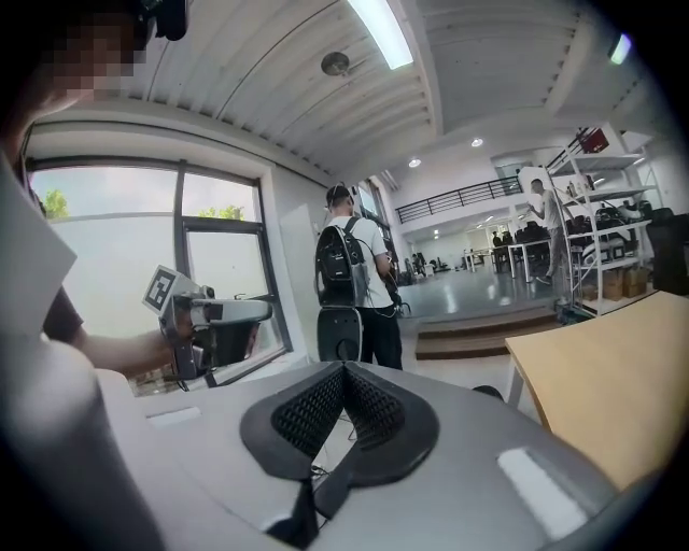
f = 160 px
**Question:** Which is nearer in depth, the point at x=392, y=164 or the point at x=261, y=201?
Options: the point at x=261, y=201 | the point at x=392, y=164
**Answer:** the point at x=261, y=201

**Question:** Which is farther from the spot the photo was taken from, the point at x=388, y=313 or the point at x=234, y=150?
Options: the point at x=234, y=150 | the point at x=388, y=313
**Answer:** the point at x=234, y=150

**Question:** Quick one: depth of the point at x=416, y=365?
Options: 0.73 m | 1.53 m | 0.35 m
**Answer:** 1.53 m

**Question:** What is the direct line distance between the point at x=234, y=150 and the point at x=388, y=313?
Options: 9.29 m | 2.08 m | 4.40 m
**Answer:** 2.08 m

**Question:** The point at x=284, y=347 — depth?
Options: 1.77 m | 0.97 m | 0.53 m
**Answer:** 1.77 m

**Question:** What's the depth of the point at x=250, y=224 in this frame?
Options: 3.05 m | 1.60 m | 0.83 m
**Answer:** 1.60 m

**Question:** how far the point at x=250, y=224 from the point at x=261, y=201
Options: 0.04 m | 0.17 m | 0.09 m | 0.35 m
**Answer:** 0.35 m

